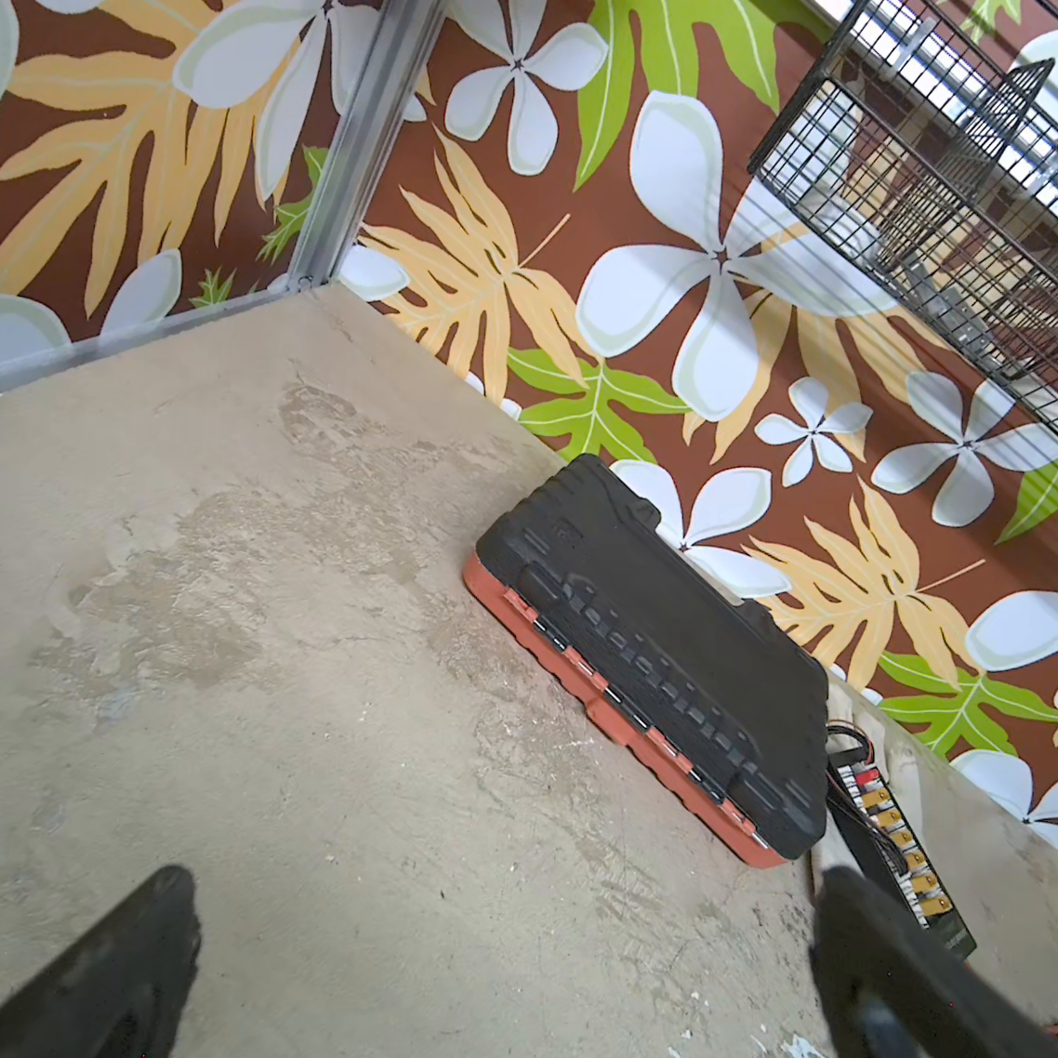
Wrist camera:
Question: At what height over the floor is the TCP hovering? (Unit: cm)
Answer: 17.8

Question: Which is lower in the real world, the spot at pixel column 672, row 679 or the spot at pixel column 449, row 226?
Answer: spot at pixel column 672, row 679

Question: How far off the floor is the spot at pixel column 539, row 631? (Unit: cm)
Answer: 2.8

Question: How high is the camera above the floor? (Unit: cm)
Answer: 26.3

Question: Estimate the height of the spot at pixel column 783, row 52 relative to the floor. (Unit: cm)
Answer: 34.0

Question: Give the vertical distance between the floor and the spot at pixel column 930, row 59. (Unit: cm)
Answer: 38.3

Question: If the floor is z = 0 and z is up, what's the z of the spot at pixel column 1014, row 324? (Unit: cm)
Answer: 30.7

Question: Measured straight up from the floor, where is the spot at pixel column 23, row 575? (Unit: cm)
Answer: 0.0

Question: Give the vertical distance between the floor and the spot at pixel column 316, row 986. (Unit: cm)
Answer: 0.0

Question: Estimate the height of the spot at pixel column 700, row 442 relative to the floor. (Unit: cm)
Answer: 8.1

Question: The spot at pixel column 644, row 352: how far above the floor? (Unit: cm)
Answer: 11.3

